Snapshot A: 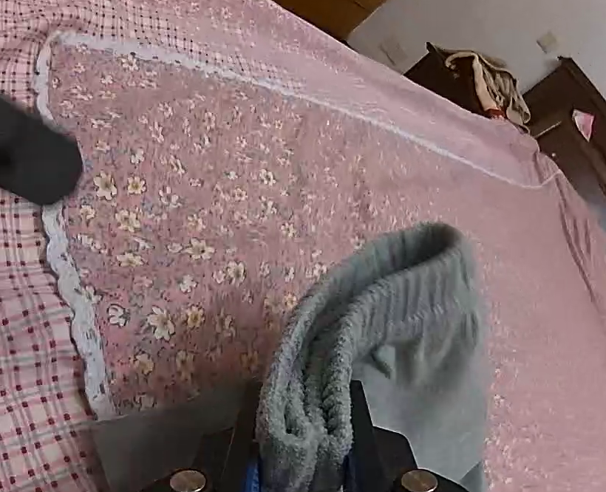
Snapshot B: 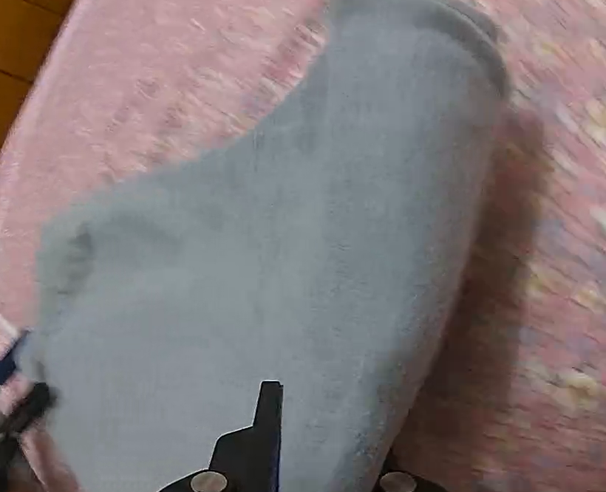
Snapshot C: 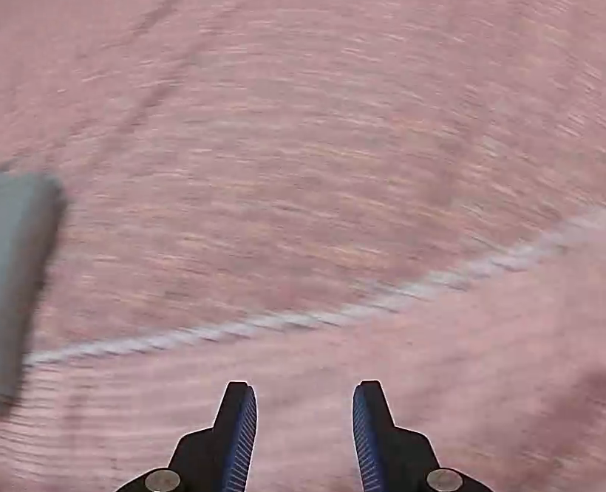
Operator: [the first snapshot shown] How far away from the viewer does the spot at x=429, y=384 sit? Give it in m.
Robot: It's about 0.146 metres away.
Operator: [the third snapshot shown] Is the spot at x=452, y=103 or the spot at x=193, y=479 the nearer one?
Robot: That's the spot at x=193, y=479.
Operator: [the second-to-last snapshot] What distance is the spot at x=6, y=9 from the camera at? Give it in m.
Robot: Somewhere near 1.498 metres.
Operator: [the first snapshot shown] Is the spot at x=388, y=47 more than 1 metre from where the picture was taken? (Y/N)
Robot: Y
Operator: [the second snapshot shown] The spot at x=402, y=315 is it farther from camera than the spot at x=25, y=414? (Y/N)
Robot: N
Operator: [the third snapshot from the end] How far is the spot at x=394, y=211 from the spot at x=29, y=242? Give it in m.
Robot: I'd say 0.294 metres.
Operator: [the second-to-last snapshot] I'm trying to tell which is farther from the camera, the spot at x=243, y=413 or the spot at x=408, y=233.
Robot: the spot at x=243, y=413
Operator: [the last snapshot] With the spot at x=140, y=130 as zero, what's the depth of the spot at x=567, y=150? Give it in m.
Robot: Something like -0.109 metres.
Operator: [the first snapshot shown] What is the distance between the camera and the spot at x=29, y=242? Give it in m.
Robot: Estimated at 0.133 metres.
